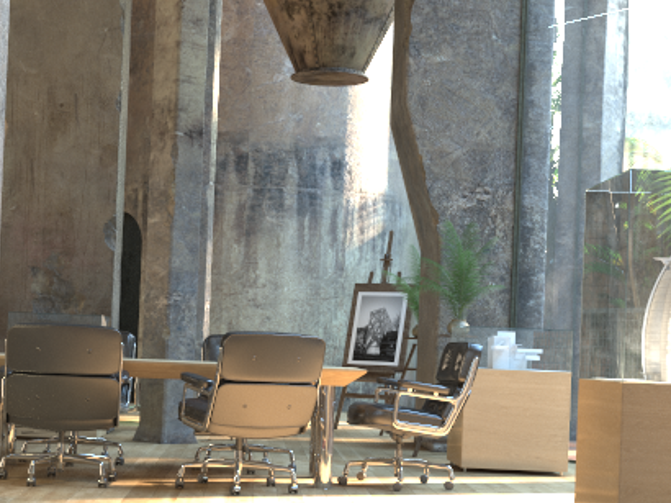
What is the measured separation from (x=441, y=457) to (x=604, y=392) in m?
5.55

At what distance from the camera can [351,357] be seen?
592 inches

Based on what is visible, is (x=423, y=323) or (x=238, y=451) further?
(x=423, y=323)

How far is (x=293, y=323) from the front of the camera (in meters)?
19.1

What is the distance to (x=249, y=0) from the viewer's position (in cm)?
1925

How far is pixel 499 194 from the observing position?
12.2 metres

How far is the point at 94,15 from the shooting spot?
1262 cm

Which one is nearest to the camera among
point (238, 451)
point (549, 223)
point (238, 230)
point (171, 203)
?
point (238, 451)

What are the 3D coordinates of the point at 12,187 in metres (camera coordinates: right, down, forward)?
(-2.83, -0.56, 12.47)

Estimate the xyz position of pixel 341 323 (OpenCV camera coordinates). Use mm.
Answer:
(70, 973, 19381)

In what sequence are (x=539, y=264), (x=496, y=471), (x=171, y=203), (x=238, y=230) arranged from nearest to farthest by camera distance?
(x=496, y=471)
(x=171, y=203)
(x=238, y=230)
(x=539, y=264)

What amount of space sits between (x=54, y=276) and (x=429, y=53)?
373 cm

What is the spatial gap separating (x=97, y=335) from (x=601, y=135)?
21.2 meters

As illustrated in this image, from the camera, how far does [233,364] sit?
761 cm

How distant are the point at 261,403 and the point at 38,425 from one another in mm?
1227

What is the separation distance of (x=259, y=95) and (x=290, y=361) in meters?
11.7

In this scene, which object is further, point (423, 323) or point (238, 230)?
point (238, 230)

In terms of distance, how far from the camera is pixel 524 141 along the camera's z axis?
26202 millimetres

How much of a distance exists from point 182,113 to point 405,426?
14.0 feet

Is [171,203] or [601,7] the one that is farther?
[601,7]

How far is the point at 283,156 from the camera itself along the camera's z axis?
19166 mm

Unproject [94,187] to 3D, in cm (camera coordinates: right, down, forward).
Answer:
(-211, -56, 1251)

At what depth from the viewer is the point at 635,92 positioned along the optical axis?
36.7 meters
